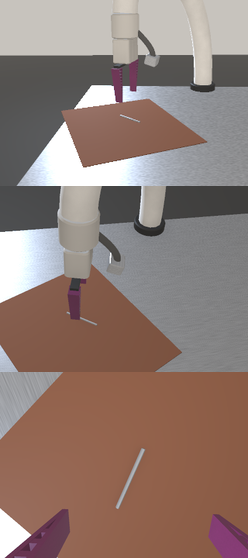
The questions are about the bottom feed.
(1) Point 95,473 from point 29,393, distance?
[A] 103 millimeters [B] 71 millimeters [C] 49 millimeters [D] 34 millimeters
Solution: [A]
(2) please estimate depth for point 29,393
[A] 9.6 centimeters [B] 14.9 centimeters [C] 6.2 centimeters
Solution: [B]
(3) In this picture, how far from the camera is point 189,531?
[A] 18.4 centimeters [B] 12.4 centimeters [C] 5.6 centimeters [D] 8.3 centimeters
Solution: [A]
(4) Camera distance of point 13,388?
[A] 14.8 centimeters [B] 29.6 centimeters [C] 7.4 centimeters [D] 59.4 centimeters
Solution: [A]
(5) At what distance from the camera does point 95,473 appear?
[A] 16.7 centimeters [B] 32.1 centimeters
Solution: [A]
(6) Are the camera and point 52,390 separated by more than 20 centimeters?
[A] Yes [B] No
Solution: [B]
